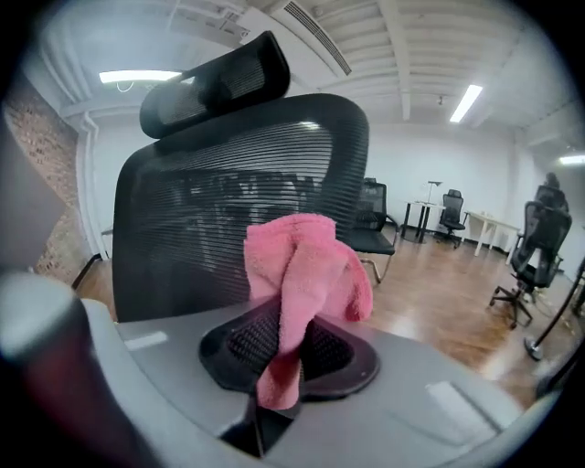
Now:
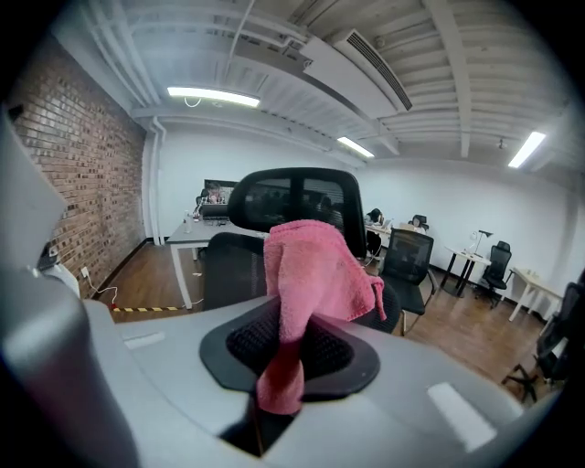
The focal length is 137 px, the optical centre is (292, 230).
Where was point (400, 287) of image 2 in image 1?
[364, 235]
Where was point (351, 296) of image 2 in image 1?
moved
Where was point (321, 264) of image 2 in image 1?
moved
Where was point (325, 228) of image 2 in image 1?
moved
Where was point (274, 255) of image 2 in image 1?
moved
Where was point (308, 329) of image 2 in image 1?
on the gripper
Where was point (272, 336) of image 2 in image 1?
on the gripper
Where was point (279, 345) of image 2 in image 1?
on the gripper
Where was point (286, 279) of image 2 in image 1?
moved
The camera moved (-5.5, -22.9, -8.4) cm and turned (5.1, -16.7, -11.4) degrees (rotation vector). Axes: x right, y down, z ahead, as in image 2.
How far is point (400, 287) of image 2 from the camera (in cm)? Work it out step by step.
Same point in image 1: (364, 235)
Lens distortion: too large to triangulate
Depth by eye ≈ 104.4 cm
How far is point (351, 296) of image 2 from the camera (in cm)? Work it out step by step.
Same point in image 1: it moved, so can't triangulate
Depth by eye ≈ 10.0 cm
